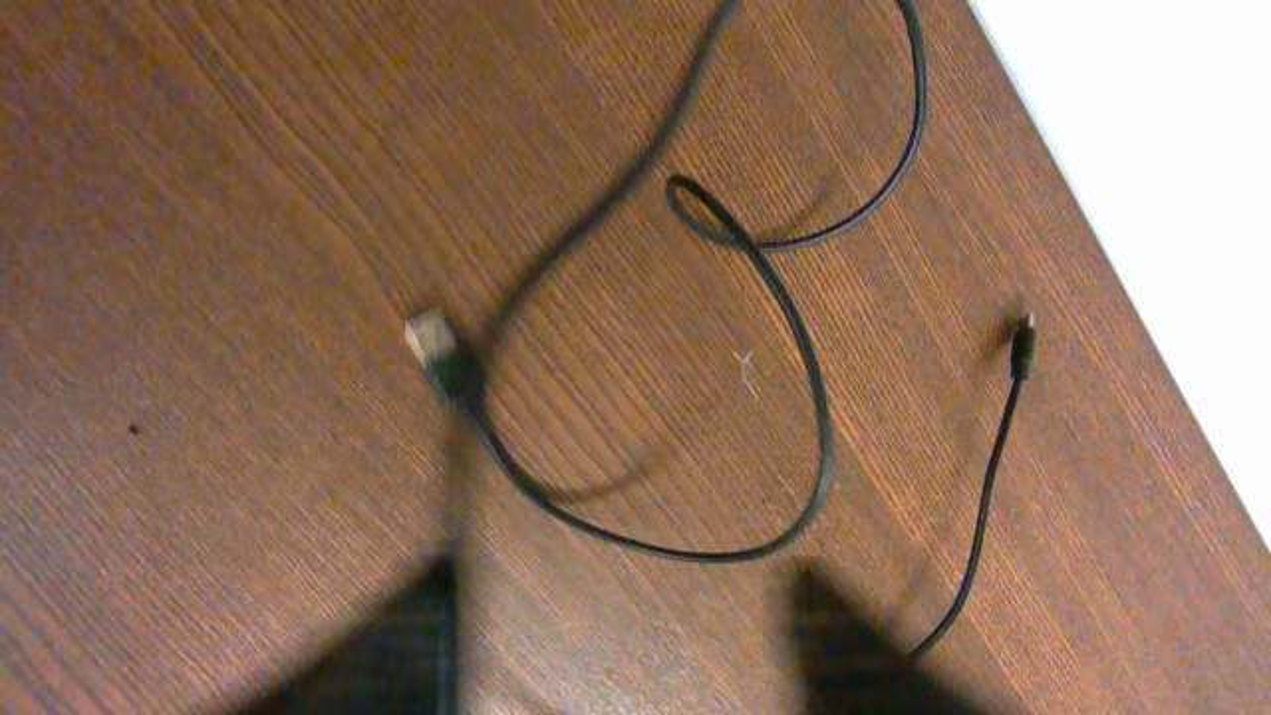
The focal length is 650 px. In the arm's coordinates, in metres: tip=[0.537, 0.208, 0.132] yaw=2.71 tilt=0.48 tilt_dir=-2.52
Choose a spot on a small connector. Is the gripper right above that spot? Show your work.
Small connector: at (447, 358)
Spot straight below the gripper: (535, 434)
Gap right in the image ≈ -0.030 m
Gap up in the image ≈ 0.028 m
Image right, in the arm's axes = (cos(yaw), sin(yaw)) = (cos(2.71), sin(2.71)) = (-0.908, 0.418)
Image up, in the arm's axes = (-sin(yaw), cos(yaw)) = (-0.418, -0.908)
Move = gap right × image right + gap up × image up = -0.030 × (-0.908, 0.418) + 0.028 × (-0.418, -0.908) = (0.016, -0.038) m
Target = tip + move = (0.537, 0.208) + (0.016, -0.038) = (0.553, 0.170) m
Length of the move = √(0.016² + (-0.038)²) = 0.041 m
Lined up (within 0.02 m)? 0.041 ≥ 0.02, so no
